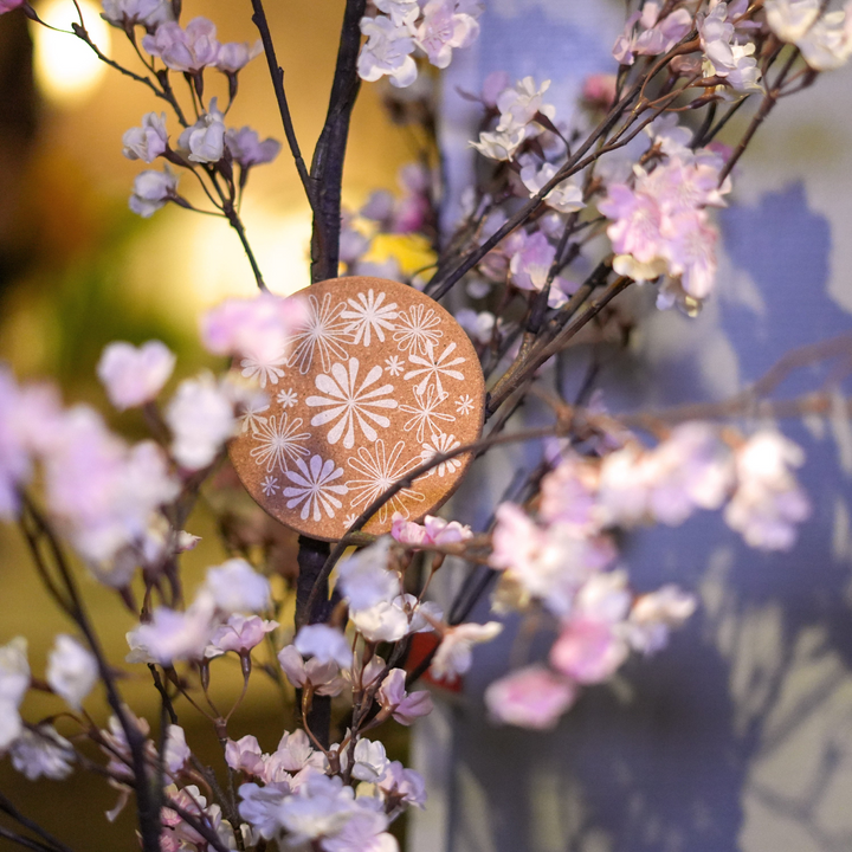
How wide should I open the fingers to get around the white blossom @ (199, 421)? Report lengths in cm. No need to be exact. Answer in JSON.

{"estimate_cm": 3}

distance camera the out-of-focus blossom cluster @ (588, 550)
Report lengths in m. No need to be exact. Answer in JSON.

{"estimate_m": 0.33}

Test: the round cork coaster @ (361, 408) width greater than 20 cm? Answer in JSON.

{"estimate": false}

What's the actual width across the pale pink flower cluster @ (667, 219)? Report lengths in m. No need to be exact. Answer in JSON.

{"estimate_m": 0.04}

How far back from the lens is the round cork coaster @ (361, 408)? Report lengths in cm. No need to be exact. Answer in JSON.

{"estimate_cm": 46}

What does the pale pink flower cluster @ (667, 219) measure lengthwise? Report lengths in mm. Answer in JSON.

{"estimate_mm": 61}

